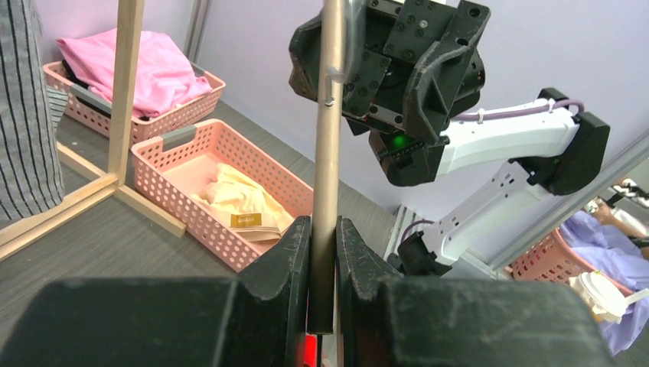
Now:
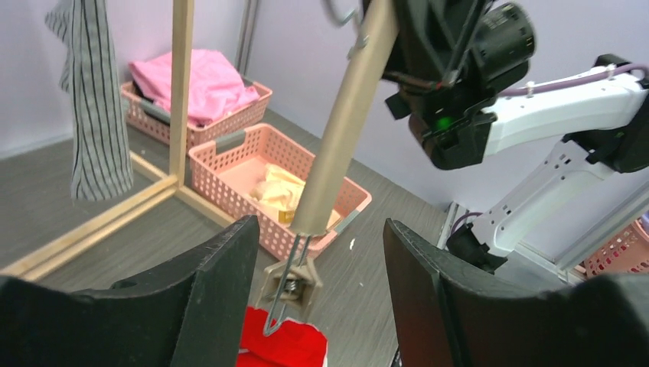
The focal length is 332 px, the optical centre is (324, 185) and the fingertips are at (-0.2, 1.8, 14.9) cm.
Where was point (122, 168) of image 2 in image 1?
[48, 183]
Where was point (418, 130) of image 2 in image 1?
[376, 147]
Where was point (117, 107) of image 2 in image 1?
[41, 114]
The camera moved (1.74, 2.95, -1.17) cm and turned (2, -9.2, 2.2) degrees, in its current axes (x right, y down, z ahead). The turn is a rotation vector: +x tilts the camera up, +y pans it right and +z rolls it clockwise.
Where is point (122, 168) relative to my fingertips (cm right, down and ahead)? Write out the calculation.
In image 1: (48, 183)
Lens distortion: small
Without the rotation = (48, 183) rotated by (-2, 9.2, -2.2) degrees = (128, 203)
Shift in y = 203 - 168 = 35 px
Pixels from centre = 203 - 185 = 18 px
Depth = (focal length * move down - pixels from centre * move ahead) / shift = (332 * 2.95 - 18 * (-1.17)) / 35 = (979.4 - (-21.06)) / 35 = 1000.46 / 35 = 28.6 cm
Right of the camera ~ -17.6 cm
Down from the camera ~ -1.5 cm
Offset = (right, down, depth) - fingertips = (-17.6, -1.5, 28.6) - (-0.2, 1.8, 14.9) = (-17.4, -3.3, 13.7) cm
Is that point where the fingertips would close? no
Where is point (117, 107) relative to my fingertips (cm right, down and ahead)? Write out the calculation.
In image 1: (41, 114)
Lens distortion: small
Without the rotation = (41, 114) rotated by (-2, 9.2, -2.2) degrees = (122, 142)
Shift in y = 142 - 107 = 35 px
Pixels from centre = 142 - 185 = -43 px
Depth = (focal length * move down - pixels from centre * move ahead) / shift = (332 * 2.95 - (-43) * (-1.17)) / 35 = (979.4 - 50.31) / 35 = 929.09 / 35 = 26.5 cm
Right of the camera ~ -16.7 cm
Down from the camera ~ -6.3 cm
Offset = (right, down, depth) - fingertips = (-16.7, -6.3, 26.5) - (-0.2, 1.8, 14.9) = (-16.5, -8.1, 11.6) cm
Is that point where the fingertips would close? no
